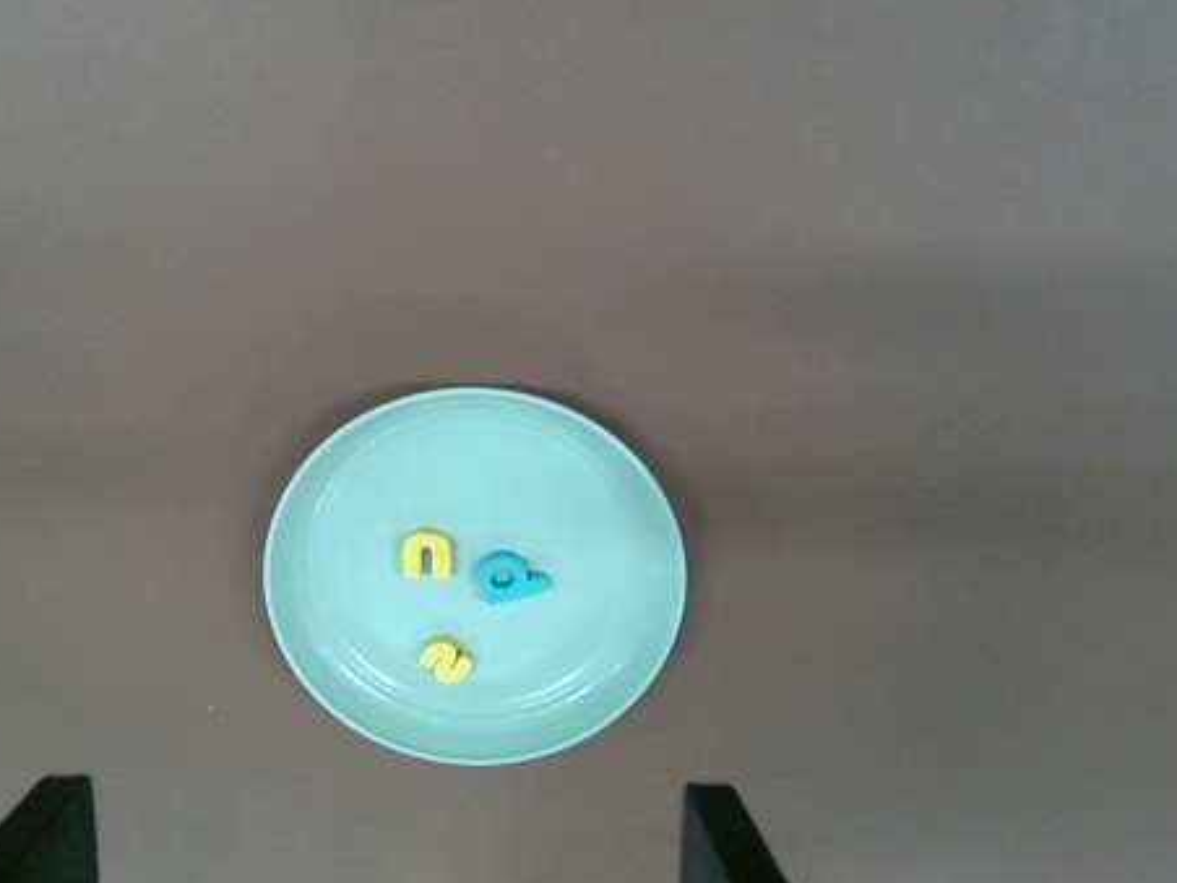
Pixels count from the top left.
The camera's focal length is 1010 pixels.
Let's figure out how wide the blue plate is. Measure in cm. A rough figure will do. Number only. -> 20
